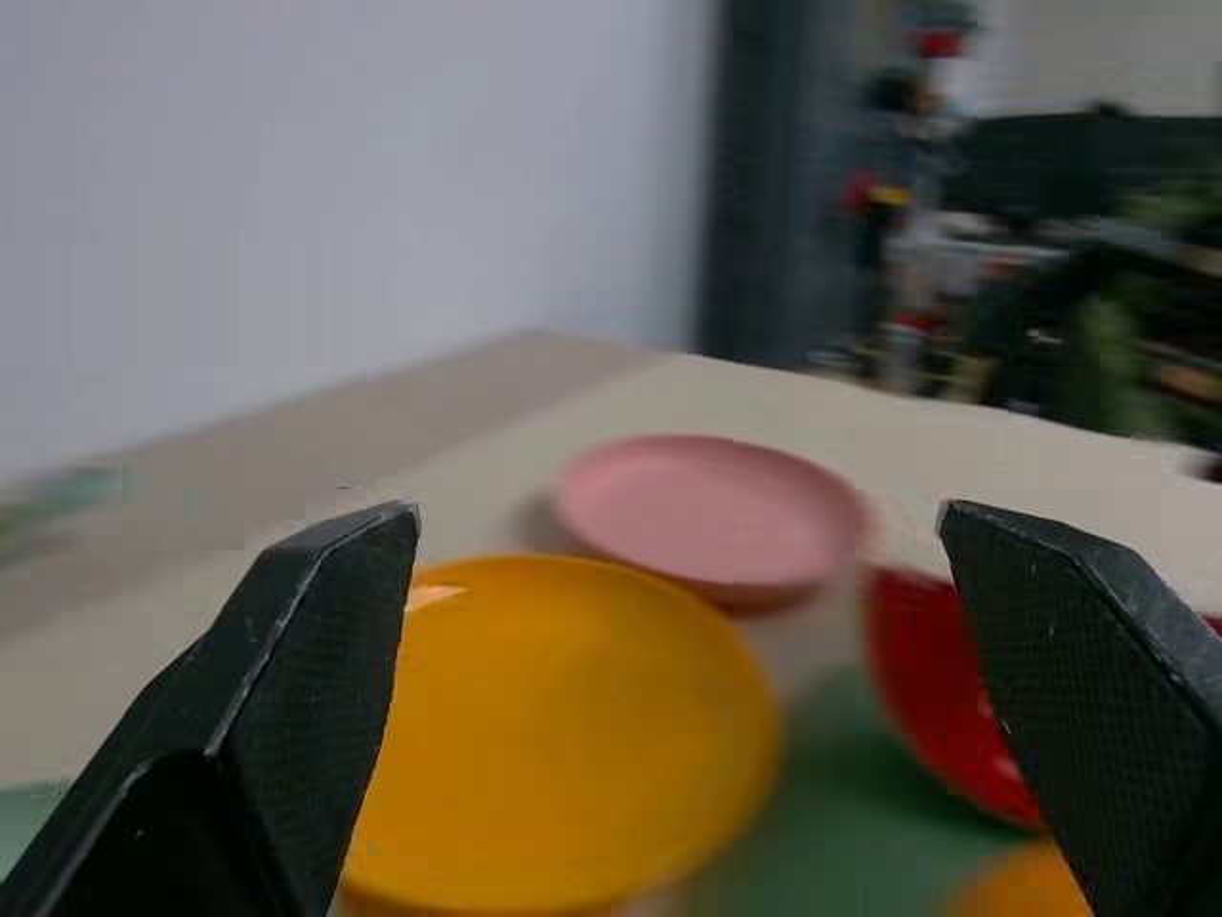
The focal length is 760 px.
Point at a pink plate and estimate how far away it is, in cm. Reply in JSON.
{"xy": [713, 518], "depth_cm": 46.9}
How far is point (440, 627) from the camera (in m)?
0.338
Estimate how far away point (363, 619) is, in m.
0.082
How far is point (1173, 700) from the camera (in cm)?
6.0
